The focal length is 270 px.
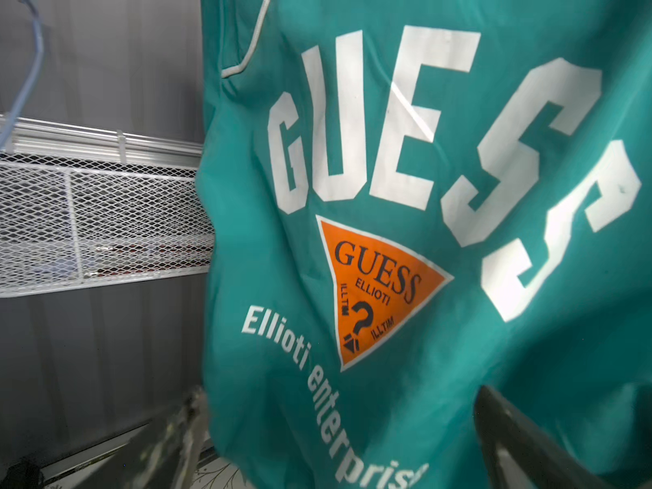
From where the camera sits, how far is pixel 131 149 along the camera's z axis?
33.1 cm

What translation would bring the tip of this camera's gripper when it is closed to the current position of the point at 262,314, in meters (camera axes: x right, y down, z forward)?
(-0.055, 0.002, 0.128)

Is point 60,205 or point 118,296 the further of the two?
point 118,296

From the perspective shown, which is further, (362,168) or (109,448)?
(109,448)

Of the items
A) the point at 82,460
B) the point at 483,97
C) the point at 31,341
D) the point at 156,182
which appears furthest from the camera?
the point at 82,460

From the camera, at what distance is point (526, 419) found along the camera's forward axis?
0.075 metres

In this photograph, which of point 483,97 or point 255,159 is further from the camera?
point 255,159

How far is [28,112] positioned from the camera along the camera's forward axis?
288 millimetres

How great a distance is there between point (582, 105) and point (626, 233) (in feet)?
0.164

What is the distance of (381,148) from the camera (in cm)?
15.0

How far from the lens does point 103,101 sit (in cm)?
31.6

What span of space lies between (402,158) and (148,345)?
0.506 m

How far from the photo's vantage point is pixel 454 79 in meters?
0.126

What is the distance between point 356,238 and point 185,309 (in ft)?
1.374

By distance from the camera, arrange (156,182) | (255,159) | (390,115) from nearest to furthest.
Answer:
(390,115) < (255,159) < (156,182)

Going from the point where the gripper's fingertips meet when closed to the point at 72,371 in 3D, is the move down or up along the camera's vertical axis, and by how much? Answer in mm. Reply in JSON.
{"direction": "down", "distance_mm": 122}

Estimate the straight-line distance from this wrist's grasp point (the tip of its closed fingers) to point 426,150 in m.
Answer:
0.115

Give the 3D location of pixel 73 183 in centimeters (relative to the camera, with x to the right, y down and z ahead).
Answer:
(-22.5, -5.1, 25.5)

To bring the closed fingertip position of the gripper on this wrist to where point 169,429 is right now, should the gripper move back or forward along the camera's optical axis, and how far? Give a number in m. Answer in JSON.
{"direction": "back", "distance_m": 0.018}

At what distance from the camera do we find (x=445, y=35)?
12.5 cm

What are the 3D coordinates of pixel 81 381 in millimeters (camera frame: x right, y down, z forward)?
(-366, 193, 428)

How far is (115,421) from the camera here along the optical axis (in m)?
0.488

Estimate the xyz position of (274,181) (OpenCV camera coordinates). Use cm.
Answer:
(-3.9, -4.6, 21.7)

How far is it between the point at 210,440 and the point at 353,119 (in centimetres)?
55.9

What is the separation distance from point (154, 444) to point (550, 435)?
13.8 centimetres

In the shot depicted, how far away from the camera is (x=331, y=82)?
15.5cm

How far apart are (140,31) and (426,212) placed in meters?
0.365
